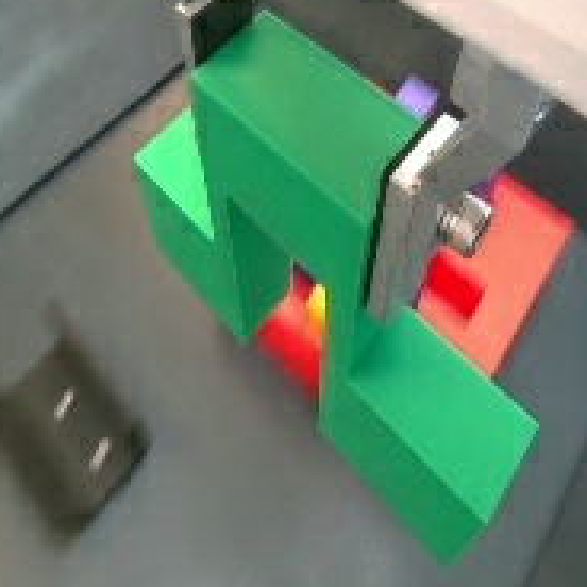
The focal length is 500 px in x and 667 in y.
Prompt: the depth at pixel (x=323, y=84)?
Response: 138 mm

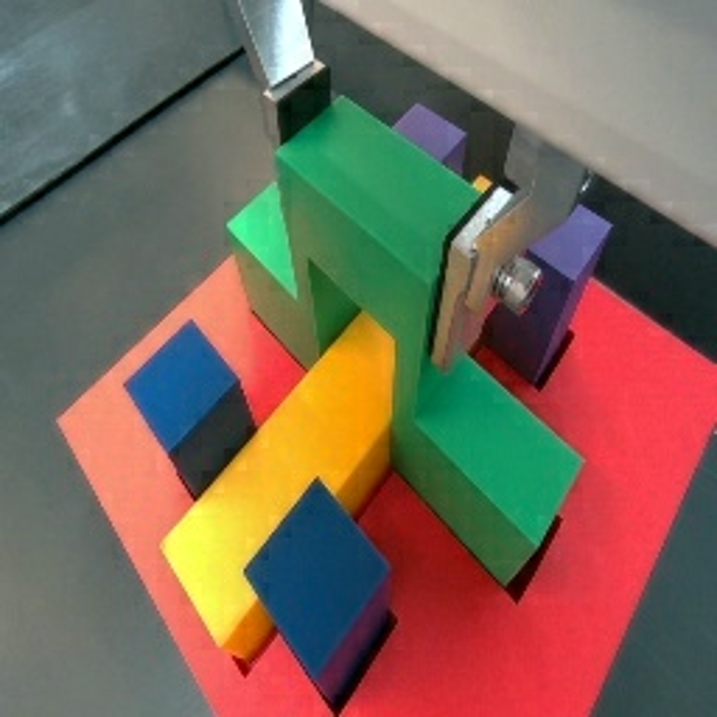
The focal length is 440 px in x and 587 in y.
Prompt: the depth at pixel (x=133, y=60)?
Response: 396 mm

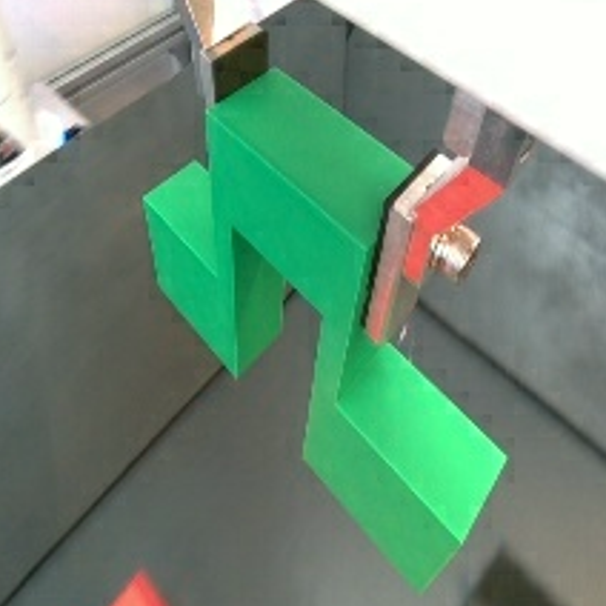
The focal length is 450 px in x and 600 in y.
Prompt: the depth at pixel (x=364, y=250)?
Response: 118 mm

